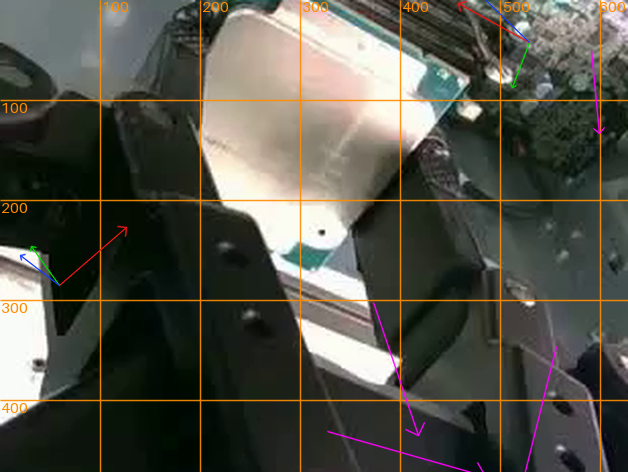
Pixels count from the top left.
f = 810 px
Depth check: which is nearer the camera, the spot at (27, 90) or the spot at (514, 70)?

the spot at (27, 90)

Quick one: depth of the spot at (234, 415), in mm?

roughly 69 millimeters

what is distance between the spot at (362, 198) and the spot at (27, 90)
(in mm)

roughly 72 millimeters

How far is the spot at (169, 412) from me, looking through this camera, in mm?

roughly 77 millimeters

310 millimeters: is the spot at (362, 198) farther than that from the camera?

no

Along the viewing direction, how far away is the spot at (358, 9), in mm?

roughly 323 millimeters

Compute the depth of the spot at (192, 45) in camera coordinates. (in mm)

roughly 138 millimeters

